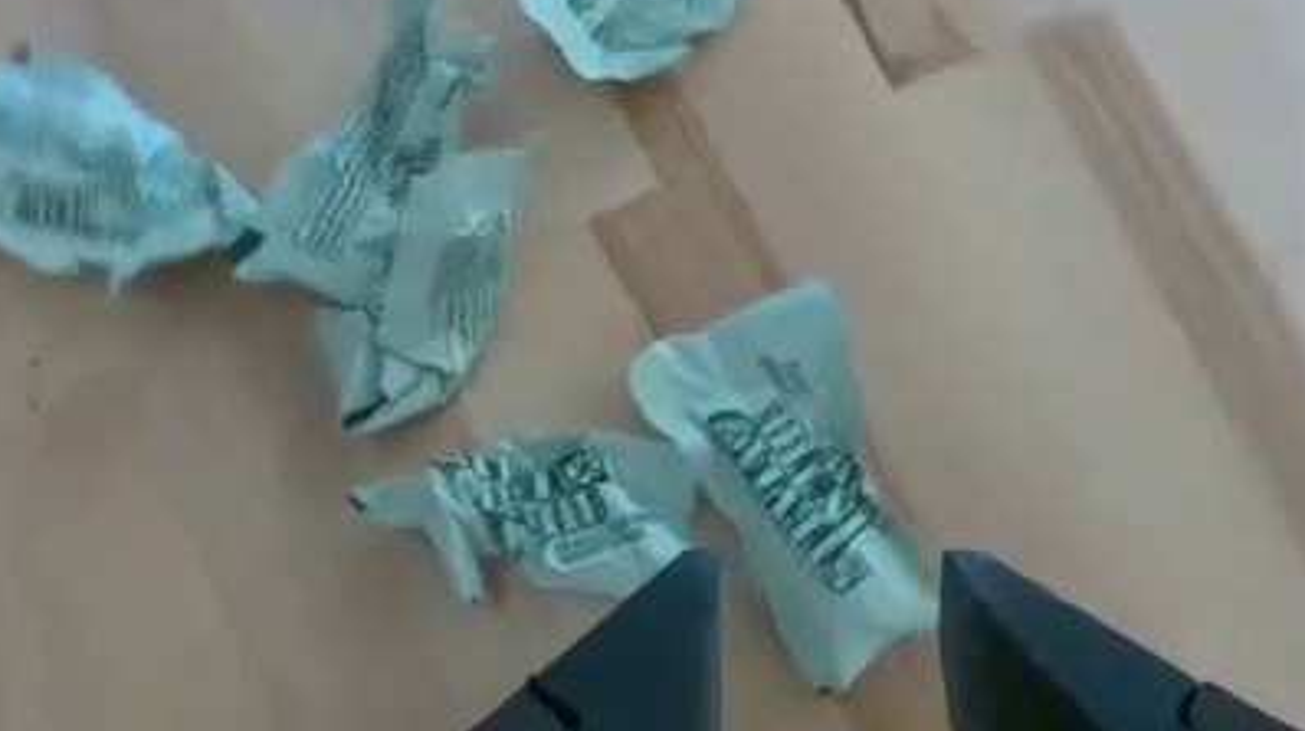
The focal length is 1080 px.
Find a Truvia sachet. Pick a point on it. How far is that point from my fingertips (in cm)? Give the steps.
Where the fingertips would meet: at (858, 610), depth ≈ 10.9 cm
Truvia sachet: at (749, 395), depth ≈ 16.3 cm
Ahead = object depth - fingertip depth = 16.3 - 10.9 = 5.4 cm
Right of the fingertips ≈ -1.1 cm
Down from the fingertips ≈ -2.3 cm
Straight-line distance = sqrt(ahead^2 + right^2 + down^2) = sqrt(5.4^2 + (-1.1)^2 + (-2.3)^2) = 6.0 cm
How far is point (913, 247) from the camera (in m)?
0.18
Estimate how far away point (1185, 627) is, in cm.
16.8
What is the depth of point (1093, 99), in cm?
18.6
